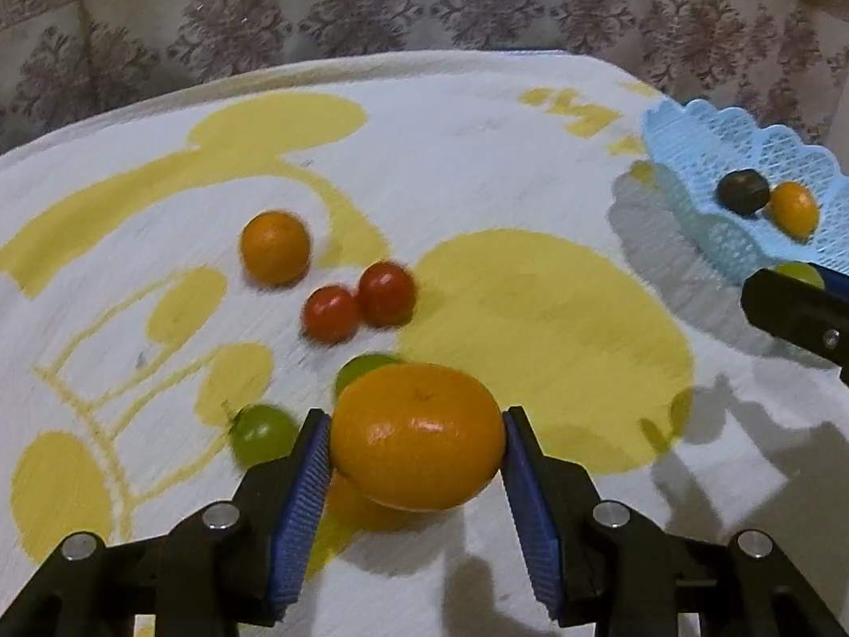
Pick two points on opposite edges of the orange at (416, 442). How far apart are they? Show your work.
Real size ≈ 3.5 cm
Edges: (409, 511), (426, 363)
Size in pixels = sqrt((426 - 409)^2 + (511 - 363)^2) = 149 px
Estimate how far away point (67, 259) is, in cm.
26.3
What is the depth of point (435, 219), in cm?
29.6
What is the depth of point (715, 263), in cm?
23.8
